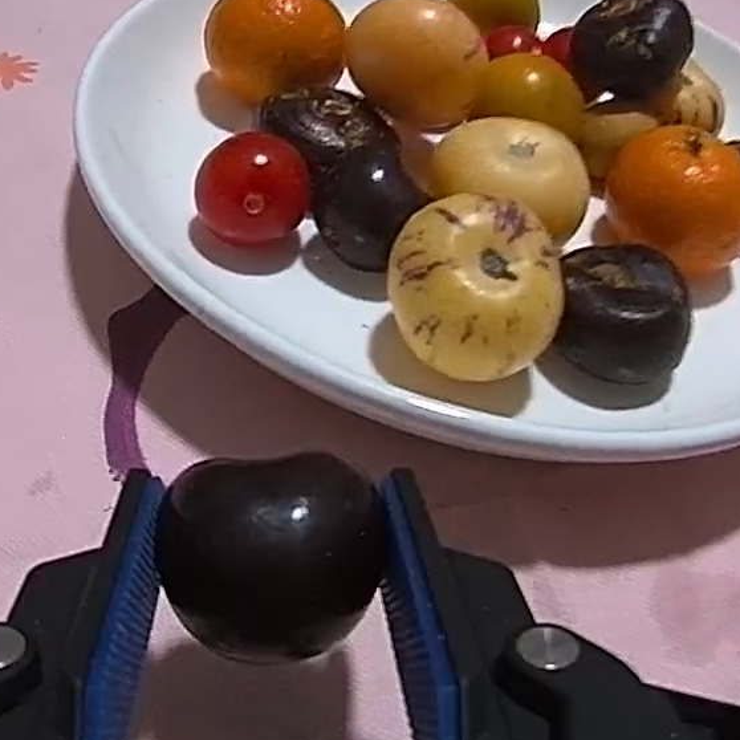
- If this photo is mirrored horizontally, which side of the glossy round orange-yellow fruit seen at (679, 190) will the red tomato seen at (252, 183) be on, left or right?
- right
- If x runs from the photo's left edge rightward, is the red tomato seen at (252, 183)'s x minus the glossy round orange-yellow fruit seen at (679, 190)'s x positive?
- no
